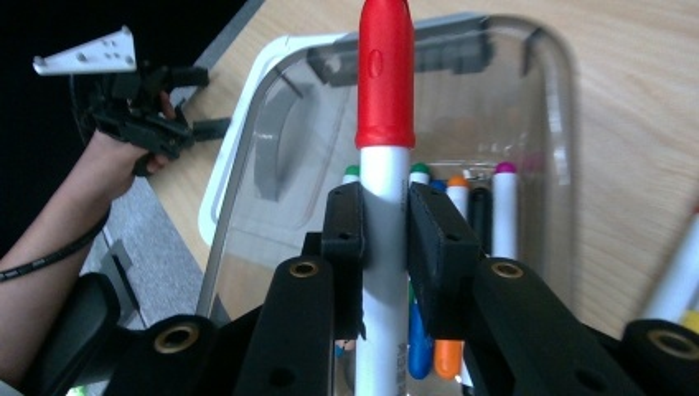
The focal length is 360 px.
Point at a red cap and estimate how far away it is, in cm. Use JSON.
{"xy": [386, 35], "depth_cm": 9.6}
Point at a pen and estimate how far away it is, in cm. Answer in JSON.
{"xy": [384, 141], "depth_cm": 9.5}
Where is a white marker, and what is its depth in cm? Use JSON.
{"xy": [505, 170], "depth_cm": 24.6}
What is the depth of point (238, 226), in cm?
20.3
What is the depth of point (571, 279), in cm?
12.1
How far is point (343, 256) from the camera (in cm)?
7.4
